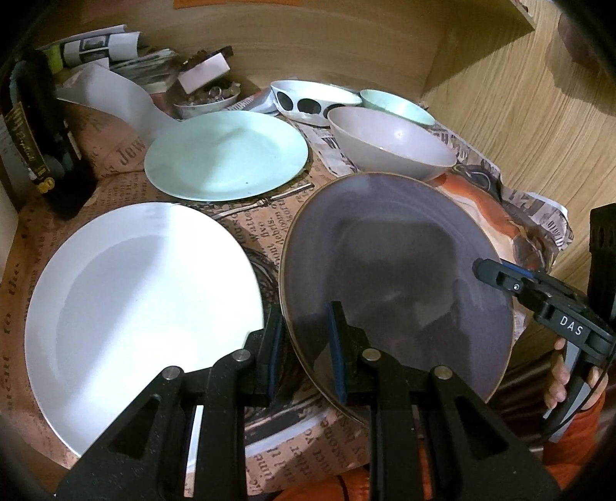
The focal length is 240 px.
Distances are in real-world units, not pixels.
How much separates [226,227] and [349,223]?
10.2cm

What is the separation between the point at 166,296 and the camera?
0.476 feet

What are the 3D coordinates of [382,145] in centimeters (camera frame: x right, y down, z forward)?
(10.3, -14.3, 29.1)

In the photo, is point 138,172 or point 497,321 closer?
point 497,321

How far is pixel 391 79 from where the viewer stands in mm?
369

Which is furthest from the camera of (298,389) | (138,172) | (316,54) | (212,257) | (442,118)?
(442,118)

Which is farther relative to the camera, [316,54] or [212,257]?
[316,54]

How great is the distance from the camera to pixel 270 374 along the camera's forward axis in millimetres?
73

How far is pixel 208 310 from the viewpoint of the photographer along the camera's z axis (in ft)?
0.47

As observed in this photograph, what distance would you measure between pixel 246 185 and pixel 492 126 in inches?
16.42

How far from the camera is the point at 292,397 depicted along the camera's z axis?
0.12m

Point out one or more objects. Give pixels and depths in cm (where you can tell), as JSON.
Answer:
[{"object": "purple plate", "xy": [397, 270], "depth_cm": 18.4}, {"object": "dark bottle", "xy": [37, 127]}]

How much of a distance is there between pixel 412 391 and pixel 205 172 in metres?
0.25

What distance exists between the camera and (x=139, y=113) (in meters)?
0.19

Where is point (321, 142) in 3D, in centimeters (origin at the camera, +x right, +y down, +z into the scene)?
(1.9, -14.4, 29.7)

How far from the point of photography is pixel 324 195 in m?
0.17

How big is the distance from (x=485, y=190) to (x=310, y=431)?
0.43 m

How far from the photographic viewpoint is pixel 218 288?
14.6 cm
